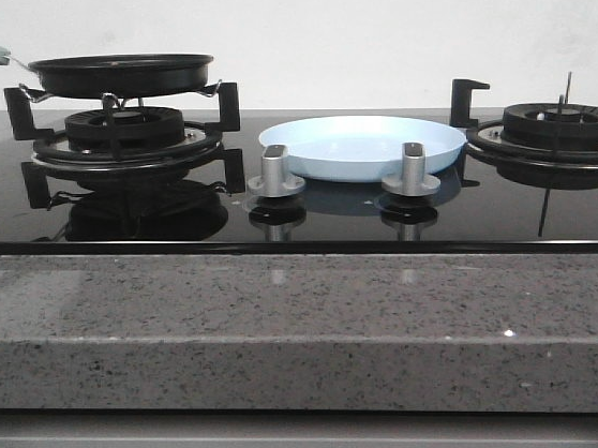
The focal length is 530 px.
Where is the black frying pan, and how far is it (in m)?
(100, 75), 0.438 m
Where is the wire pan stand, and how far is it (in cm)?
(213, 91), 53.3 cm
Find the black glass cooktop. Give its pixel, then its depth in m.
(481, 206), 0.835 m
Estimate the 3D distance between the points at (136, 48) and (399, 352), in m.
0.701
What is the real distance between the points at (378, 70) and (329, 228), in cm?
25.7
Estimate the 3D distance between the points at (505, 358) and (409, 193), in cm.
14.5
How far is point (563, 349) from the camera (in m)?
0.233
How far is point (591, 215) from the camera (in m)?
0.842
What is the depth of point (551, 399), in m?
0.244
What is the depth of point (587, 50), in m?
0.752
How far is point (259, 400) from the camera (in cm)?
24.7
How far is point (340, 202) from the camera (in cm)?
40.9
